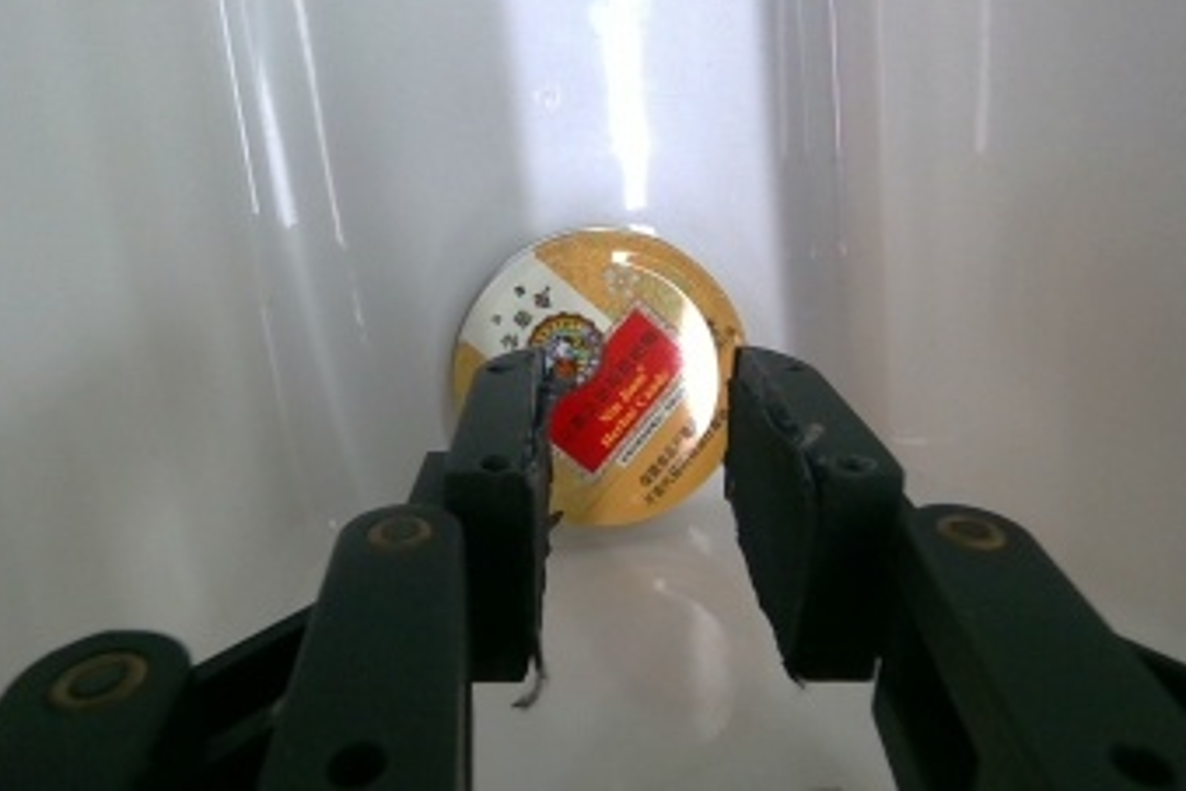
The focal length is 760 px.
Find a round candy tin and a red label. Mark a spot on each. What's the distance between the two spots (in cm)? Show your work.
Round candy tin: pixel (603, 295), depth ≈ 16.9 cm
Red label: pixel (599, 414), depth ≈ 17.2 cm
Gap in the image plane ≈ 2.7 cm
Depth gap = 17.2 − 16.9 = 0.3 cm
Straight-line distance = √(gap in the image plane² + depth gap²) = √(2.7² + 0.3²) = 2.7 cm
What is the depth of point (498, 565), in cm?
7.9
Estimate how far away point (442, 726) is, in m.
0.050
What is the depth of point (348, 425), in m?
0.195
